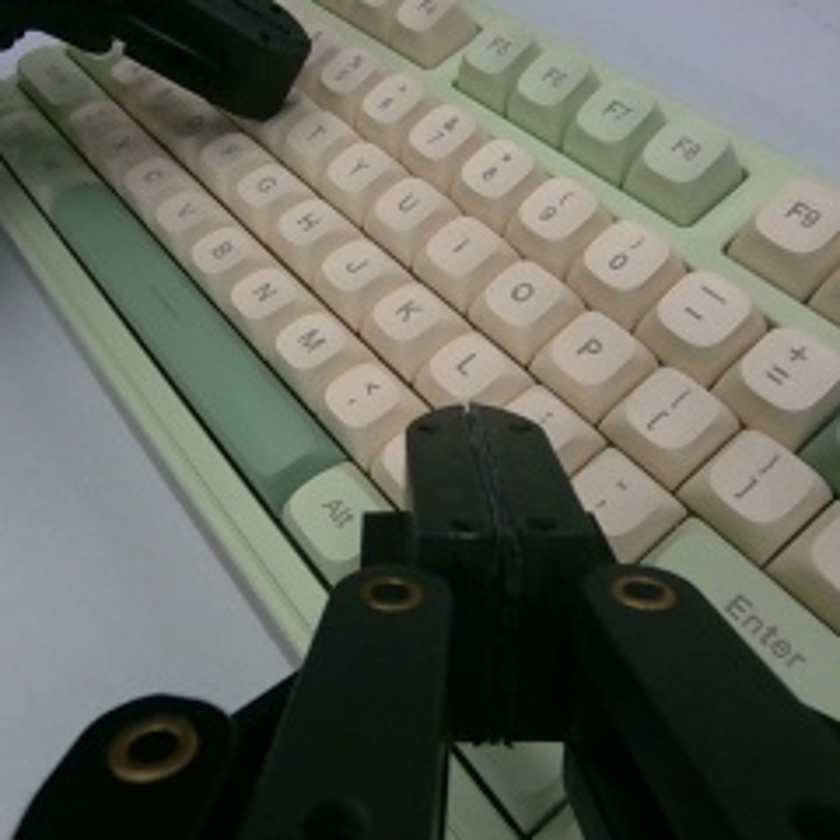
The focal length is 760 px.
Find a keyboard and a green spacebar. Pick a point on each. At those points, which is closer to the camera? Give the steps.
Keyboard: at (820, 369), depth ≈ 12.8 cm
Green spacebar: at (264, 428), depth ≈ 15.3 cm
Comparison: 12.8 < 15.3
Closer: keyboard
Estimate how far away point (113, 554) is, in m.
0.175
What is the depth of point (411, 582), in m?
0.071
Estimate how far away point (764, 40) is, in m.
0.226
